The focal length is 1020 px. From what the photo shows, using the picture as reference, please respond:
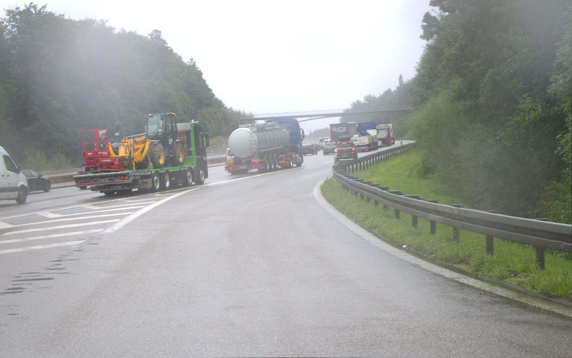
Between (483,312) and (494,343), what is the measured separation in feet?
5.90

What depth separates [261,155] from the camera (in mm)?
65952

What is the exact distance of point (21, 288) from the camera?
40.8 ft

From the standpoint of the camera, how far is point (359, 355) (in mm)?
7929

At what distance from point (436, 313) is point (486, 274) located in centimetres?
329

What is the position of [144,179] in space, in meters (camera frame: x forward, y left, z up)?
(44.96, 6.14, -0.18)

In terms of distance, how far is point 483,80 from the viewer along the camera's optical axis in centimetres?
3156

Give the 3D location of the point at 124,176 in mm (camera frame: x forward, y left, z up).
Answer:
(42887, 6702, -39)

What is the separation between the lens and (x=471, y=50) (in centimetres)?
3061

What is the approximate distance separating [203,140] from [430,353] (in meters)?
43.7

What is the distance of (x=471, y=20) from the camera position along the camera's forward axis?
29.9 metres

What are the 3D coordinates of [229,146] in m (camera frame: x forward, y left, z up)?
(66.29, 3.53, 1.88)

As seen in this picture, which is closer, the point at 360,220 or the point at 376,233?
the point at 376,233

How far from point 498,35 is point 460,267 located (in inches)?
638

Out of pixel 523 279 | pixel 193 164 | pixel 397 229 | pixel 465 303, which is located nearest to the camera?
pixel 465 303

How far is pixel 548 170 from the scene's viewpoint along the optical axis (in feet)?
85.9

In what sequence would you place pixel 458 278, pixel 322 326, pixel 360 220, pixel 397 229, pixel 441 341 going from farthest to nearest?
pixel 360 220 → pixel 397 229 → pixel 458 278 → pixel 322 326 → pixel 441 341

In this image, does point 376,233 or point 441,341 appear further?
point 376,233

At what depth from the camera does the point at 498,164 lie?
92.4 feet

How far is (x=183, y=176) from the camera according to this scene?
158ft

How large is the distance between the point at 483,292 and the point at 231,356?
423 centimetres

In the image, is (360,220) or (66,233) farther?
(360,220)

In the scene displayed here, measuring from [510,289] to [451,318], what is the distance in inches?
106
